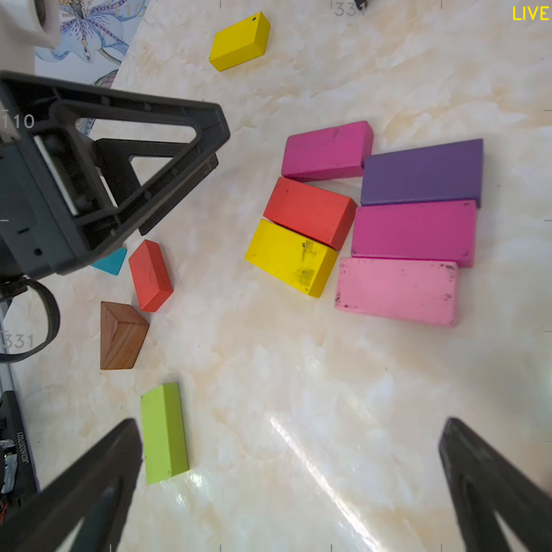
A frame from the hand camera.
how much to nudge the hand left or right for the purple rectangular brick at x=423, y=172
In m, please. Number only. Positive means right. 0.069
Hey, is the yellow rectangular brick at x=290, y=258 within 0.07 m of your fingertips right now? Nope.
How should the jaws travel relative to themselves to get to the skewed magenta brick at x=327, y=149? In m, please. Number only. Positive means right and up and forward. (0.023, 0.060, 0.150)
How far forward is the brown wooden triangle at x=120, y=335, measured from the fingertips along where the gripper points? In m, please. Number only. 0.151
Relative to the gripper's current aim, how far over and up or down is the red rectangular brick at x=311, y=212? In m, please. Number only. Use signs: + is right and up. (0.012, 0.027)
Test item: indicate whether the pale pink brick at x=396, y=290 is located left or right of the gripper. right
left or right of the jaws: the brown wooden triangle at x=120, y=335 left
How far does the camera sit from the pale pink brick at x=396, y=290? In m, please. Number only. 0.158
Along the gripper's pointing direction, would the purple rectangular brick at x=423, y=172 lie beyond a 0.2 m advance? Nope.
